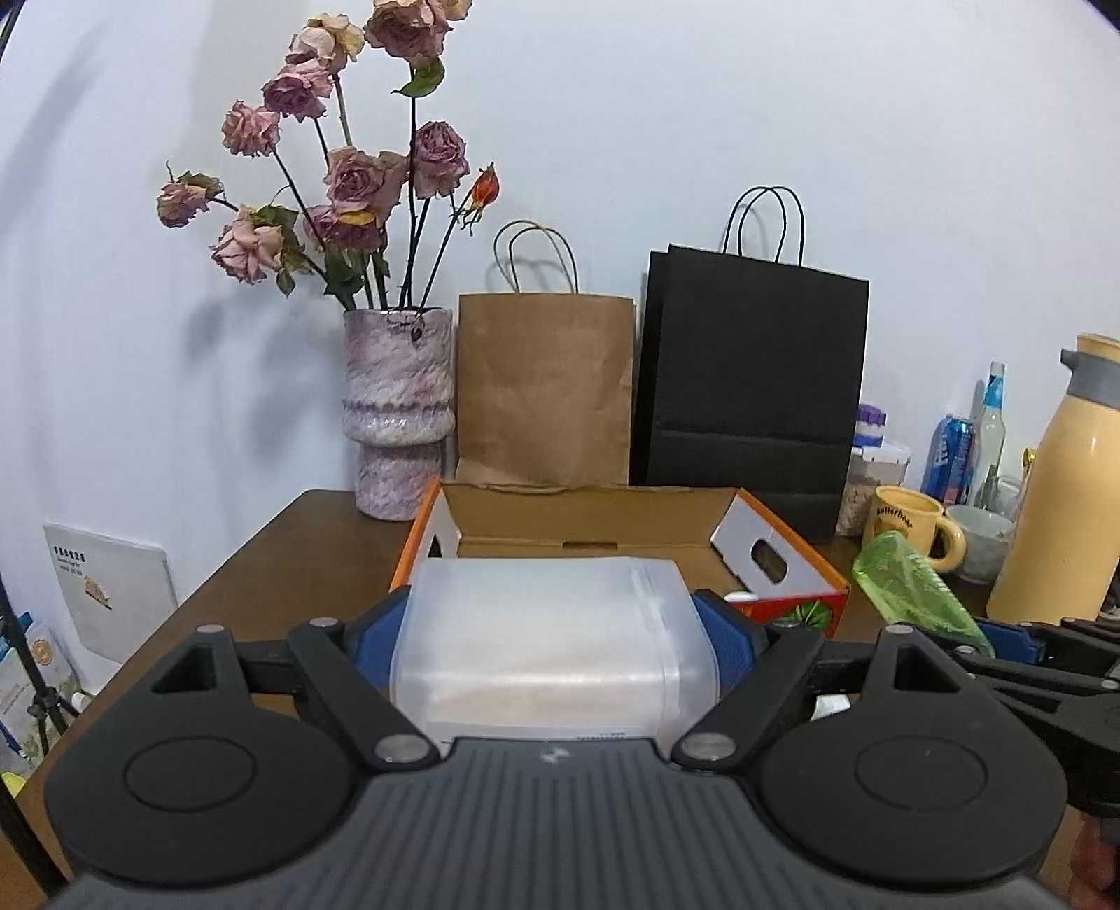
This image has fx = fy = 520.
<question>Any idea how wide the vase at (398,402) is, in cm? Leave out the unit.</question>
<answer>12.6</answer>
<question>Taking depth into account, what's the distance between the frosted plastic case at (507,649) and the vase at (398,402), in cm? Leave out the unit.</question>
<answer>46.8</answer>
